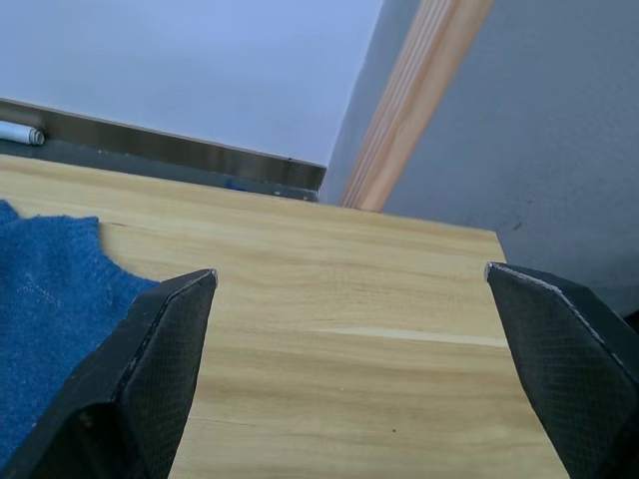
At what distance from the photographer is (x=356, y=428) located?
0.179 m

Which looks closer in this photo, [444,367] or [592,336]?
[592,336]

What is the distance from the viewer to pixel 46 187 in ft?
0.720

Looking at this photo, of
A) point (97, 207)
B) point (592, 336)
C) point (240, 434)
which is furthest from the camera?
point (97, 207)

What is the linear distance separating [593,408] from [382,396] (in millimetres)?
136

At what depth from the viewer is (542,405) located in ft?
0.260

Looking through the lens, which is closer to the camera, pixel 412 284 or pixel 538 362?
pixel 538 362

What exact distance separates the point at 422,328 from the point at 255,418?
106 mm

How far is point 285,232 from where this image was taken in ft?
0.797

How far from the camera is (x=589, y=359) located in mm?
66

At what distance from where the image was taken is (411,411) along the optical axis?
19.0 centimetres

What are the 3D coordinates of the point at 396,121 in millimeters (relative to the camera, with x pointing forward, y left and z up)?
(231, -46, 69)

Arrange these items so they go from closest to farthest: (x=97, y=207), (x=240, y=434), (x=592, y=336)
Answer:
(x=592, y=336) < (x=240, y=434) < (x=97, y=207)

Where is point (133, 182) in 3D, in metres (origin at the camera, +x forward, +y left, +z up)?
(0.236, 0.113, 0.034)

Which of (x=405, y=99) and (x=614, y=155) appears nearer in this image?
(x=405, y=99)

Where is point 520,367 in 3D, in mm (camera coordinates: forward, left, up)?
(88, -46, -30)

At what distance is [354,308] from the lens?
0.220 meters

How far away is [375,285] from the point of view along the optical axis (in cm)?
23.5

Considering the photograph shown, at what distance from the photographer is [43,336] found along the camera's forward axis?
0.553ft

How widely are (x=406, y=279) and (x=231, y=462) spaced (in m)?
0.142

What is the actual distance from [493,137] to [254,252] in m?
0.500

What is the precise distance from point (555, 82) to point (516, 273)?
0.531 m
